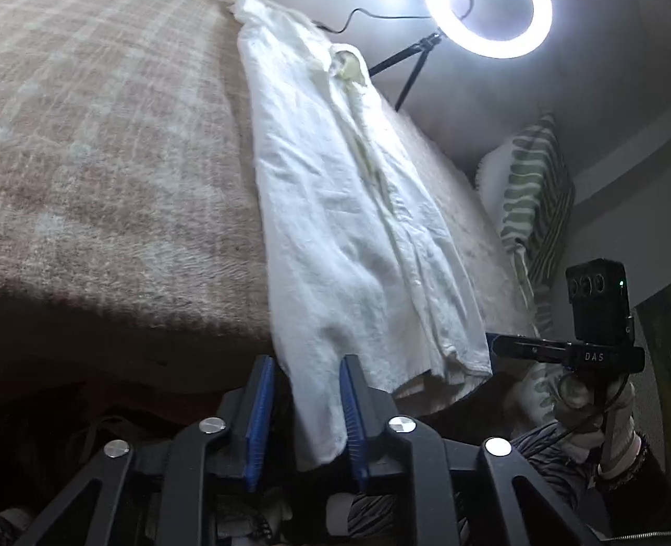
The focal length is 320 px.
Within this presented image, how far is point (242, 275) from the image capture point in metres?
0.135

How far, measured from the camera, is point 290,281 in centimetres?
14.5

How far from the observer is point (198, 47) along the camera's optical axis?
20.6 cm

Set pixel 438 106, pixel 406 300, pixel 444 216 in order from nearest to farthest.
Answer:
pixel 406 300 → pixel 444 216 → pixel 438 106

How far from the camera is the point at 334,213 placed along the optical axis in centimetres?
19.4

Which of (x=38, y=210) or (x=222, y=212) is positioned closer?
(x=38, y=210)

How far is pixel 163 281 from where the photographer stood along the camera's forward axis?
107 millimetres

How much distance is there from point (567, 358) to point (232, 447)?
296 mm

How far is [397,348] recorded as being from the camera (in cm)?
18.1

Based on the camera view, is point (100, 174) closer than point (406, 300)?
Yes

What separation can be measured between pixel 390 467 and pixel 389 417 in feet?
0.056

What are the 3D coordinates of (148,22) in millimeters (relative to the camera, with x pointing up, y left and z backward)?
(221, 155, -177)

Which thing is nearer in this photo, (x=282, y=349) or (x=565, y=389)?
(x=282, y=349)

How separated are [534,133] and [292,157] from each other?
3.061ft

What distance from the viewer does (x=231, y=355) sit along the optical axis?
0.126 metres

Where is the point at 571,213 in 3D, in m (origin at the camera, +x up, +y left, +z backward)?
(0.248, -1.023, -1.082)

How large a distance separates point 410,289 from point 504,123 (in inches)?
34.09

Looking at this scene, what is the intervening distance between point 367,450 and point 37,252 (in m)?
0.121

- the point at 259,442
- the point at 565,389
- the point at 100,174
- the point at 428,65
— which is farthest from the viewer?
the point at 428,65

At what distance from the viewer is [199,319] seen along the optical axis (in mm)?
111

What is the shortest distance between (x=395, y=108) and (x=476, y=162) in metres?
0.461

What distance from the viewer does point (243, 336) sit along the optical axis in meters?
0.124

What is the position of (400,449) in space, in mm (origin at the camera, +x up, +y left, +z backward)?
(-44, -17, -71)
